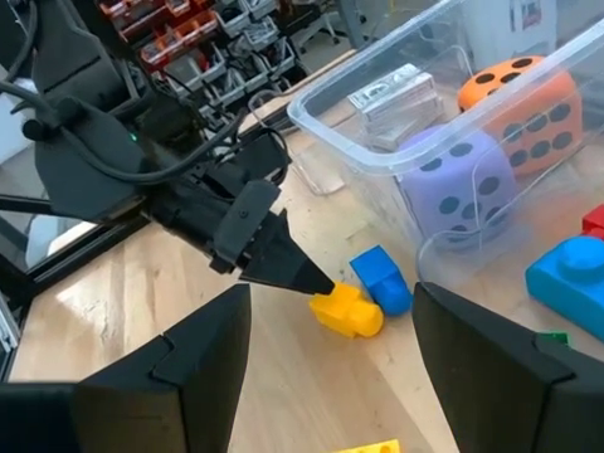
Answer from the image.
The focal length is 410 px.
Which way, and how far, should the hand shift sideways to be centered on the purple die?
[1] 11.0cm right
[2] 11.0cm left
[1] 11.0cm right
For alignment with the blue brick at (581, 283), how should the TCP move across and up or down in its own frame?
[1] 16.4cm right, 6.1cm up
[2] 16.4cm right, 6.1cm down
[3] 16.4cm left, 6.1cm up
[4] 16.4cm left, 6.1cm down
[2] 16.4cm right, 6.1cm down
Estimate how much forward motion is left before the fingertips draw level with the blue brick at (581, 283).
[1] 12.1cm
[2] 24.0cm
[1] 12.1cm
